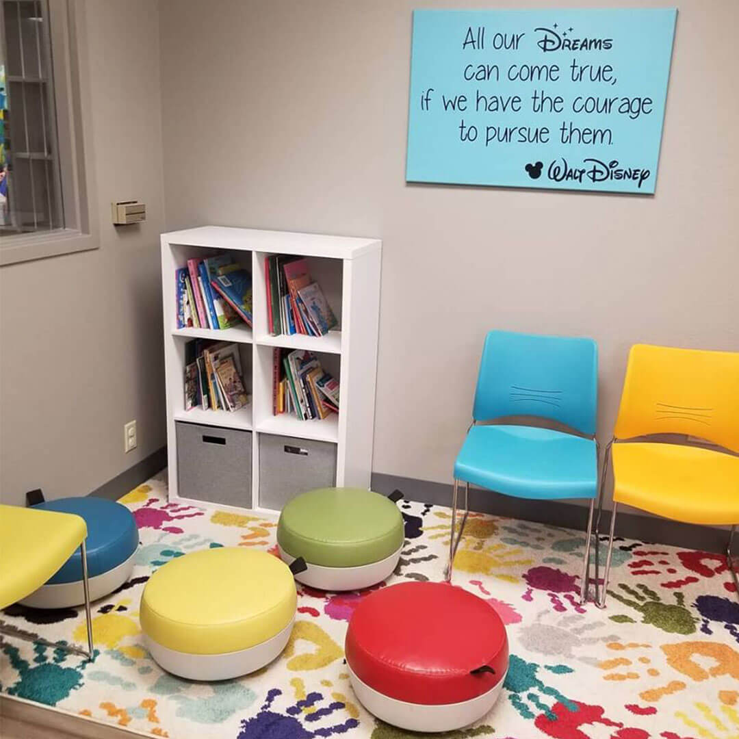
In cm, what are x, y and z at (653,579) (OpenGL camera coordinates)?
(99, -74, -262)

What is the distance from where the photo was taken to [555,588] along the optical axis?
254 centimetres

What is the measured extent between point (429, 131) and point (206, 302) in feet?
3.49

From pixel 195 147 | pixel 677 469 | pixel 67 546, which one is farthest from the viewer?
pixel 195 147

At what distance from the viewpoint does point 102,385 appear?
2.90 metres

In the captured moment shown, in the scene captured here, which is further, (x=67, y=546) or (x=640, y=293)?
(x=640, y=293)

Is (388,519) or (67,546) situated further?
(388,519)

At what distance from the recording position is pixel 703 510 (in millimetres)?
2236

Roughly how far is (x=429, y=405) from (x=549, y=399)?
51 cm

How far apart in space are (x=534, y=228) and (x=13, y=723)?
7.36 ft

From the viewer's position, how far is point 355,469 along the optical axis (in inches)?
117

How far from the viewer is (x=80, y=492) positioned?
2840mm

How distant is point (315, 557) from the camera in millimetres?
2379

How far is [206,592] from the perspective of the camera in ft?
6.73

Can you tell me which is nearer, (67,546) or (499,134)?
(67,546)

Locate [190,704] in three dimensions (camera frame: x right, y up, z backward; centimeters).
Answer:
(-47, -87, -195)

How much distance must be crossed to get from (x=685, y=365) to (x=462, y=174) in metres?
1.05

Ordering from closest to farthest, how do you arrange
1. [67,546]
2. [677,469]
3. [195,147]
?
[67,546] → [677,469] → [195,147]

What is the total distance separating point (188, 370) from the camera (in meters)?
3.00

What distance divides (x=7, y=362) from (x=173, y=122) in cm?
125

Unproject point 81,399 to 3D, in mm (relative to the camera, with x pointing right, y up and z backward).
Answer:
(-1074, -113, -2785)

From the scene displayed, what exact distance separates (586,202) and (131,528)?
1919mm

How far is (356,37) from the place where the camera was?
2773 mm
